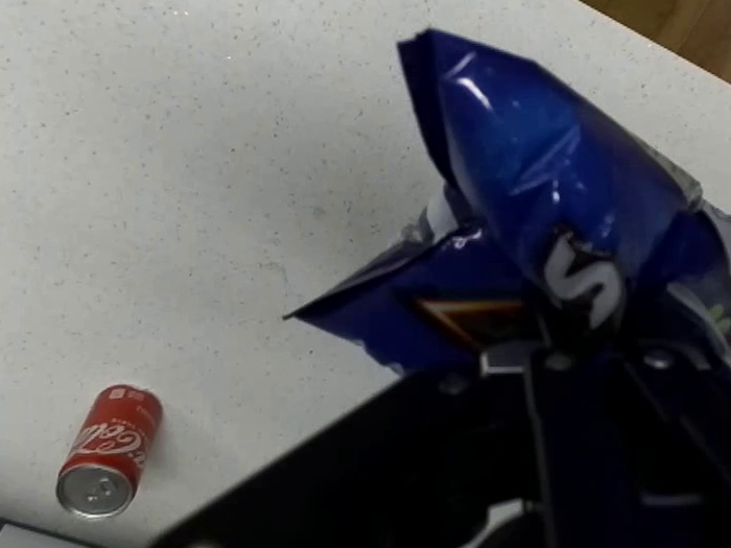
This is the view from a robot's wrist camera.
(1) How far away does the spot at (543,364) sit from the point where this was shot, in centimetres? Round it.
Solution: 12 centimetres
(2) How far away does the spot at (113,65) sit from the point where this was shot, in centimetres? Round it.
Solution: 56 centimetres
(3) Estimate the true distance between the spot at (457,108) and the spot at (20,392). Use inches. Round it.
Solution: 25 inches
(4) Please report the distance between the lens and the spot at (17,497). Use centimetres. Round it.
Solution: 72 centimetres
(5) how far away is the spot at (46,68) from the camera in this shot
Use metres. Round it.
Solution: 0.56 metres
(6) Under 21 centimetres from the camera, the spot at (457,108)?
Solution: yes
